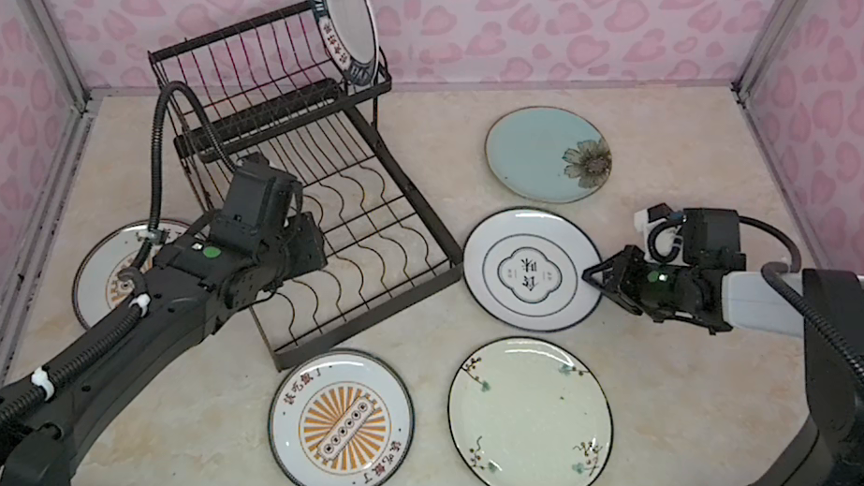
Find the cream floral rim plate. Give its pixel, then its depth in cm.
(530, 419), 86.2 cm
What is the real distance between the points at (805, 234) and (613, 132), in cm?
32.5
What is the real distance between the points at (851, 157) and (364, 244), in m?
0.717
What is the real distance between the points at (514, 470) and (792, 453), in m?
0.323
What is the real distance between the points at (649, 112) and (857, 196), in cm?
32.7
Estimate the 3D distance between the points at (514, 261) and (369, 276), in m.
0.210
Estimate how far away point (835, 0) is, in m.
1.044
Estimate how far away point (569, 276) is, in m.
0.991
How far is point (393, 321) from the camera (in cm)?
94.2
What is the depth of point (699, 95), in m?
1.226
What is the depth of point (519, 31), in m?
1.183
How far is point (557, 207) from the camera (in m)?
1.069
